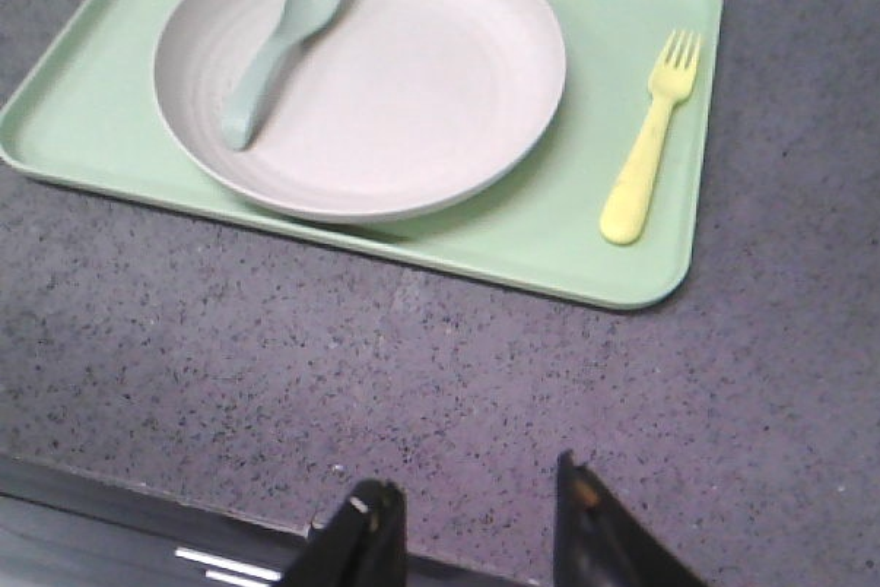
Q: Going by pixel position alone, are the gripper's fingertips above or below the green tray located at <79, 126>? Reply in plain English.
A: In the camera image, the gripper's fingertips are below the green tray located at <79, 126>.
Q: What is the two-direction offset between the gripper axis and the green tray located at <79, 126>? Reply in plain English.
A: To center the green tray located at <79, 126> on the tool axis, the gripper moves 22.2 centimetres left and 3.6 centimetres up.
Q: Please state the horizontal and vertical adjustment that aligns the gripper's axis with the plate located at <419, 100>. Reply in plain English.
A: Aligning the claw with the plate located at <419, 100> in the gripper frame takes 3.1 centimetres left and 5.0 centimetres up.
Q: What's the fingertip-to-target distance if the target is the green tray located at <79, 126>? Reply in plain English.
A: The straight-line distance between the gripper tips and the green tray located at <79, 126> is 39.5 centimetres.
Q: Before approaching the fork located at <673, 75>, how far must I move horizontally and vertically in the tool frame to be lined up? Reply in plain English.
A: The in-plane displacement from the gripper axis to the fork located at <673, 75> amounts to 12.1 centimetres right and 6.3 centimetres up.
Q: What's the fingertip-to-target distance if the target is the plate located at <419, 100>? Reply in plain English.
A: The straight-line distance between the gripper tips and the plate located at <419, 100> is 35.0 centimetres.
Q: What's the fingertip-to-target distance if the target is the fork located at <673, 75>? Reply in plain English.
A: The straight-line distance between the gripper tips and the fork located at <673, 75> is 38.9 centimetres.
